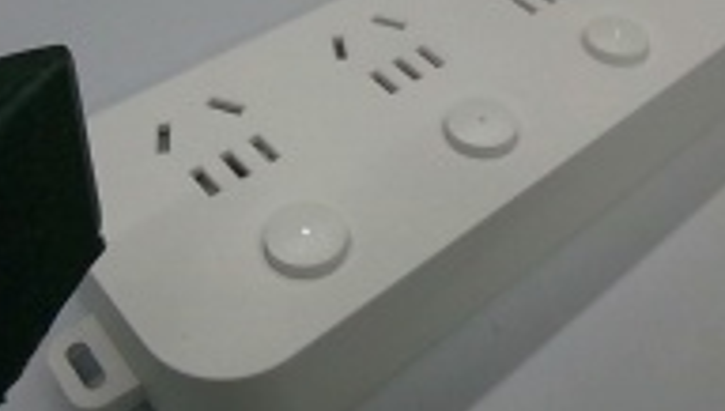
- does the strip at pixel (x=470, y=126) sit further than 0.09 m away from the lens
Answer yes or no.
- yes
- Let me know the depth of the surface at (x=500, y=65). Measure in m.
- The camera is 0.172 m from the surface at (x=500, y=65).
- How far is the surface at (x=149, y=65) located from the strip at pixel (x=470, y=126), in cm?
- I get 10.0 cm.
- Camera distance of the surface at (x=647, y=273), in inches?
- Around 6.9 in.
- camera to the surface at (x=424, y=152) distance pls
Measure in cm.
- It's 15.7 cm away.
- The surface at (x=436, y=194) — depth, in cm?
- Somewhere near 15.1 cm.
